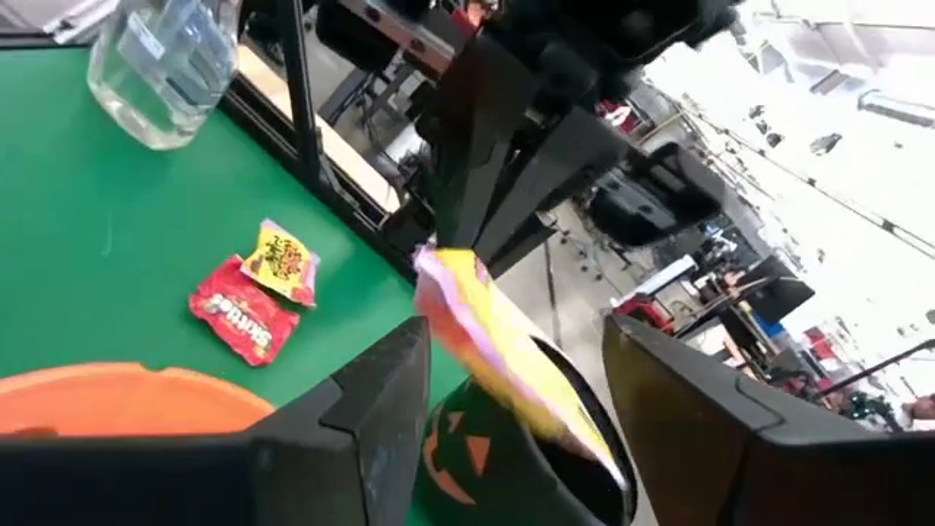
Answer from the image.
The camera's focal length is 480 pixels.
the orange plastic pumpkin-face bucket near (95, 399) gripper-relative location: left by 14.1 centimeters, down by 4.8 centimeters, forward by 4.2 centimeters
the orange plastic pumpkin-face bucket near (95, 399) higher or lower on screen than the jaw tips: lower
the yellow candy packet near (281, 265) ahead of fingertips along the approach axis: 31.0 centimeters
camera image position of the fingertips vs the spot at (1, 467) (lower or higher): higher
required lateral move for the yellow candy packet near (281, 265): left
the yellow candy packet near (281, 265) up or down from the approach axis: down
